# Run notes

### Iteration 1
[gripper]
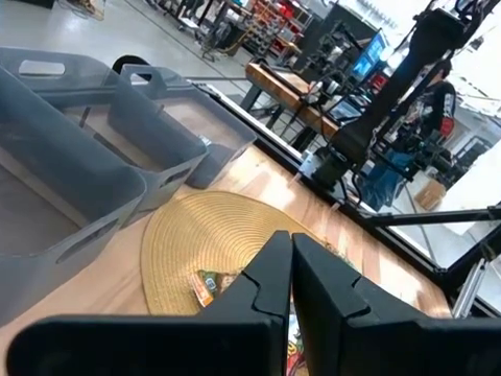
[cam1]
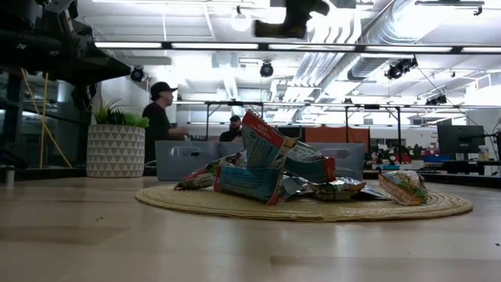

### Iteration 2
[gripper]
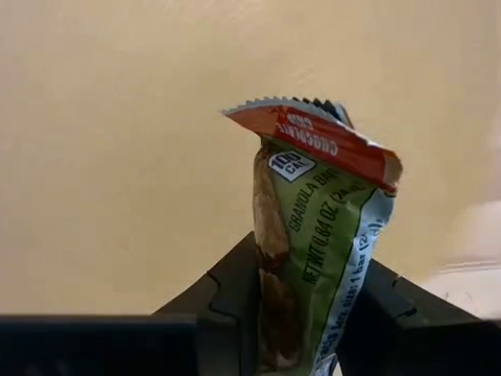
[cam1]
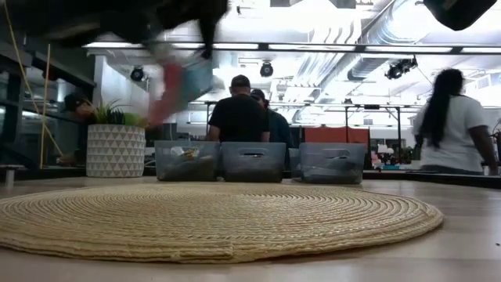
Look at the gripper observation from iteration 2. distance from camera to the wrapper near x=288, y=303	7.0 cm
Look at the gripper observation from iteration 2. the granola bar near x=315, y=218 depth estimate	6.3 cm
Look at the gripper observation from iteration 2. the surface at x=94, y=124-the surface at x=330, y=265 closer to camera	The surface at x=330, y=265
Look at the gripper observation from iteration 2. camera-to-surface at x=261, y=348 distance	7.8 cm
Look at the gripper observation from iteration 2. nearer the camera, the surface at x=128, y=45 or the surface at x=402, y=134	The surface at x=128, y=45
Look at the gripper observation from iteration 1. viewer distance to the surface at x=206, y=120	74.0 cm
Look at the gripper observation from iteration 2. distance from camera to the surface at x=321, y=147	6.5 cm
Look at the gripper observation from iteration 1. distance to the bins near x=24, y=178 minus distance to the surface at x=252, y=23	-386.2 cm
